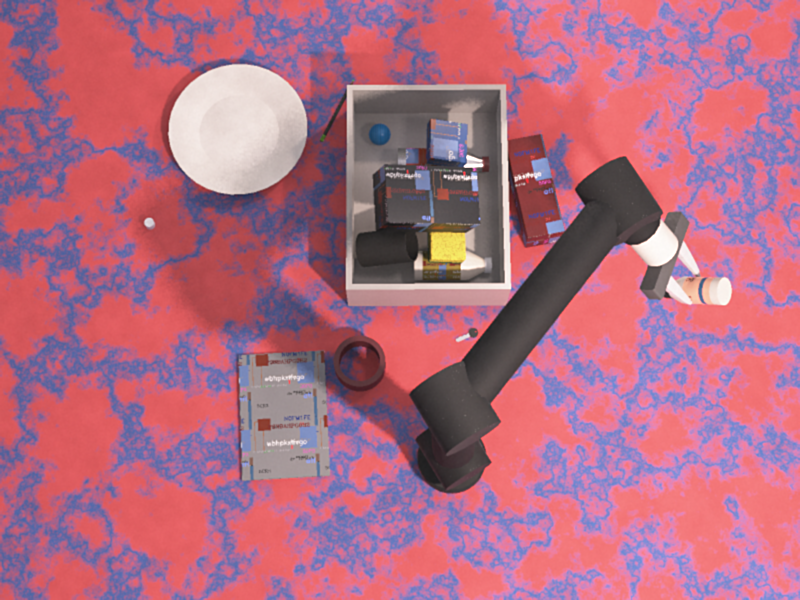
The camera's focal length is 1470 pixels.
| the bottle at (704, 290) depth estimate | 2.4 metres |
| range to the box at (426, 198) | 2.7 metres |
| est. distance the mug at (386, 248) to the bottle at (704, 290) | 0.6 metres |
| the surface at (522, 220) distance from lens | 2.8 metres |
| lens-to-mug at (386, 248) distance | 2.7 metres |
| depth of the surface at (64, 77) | 2.9 metres |
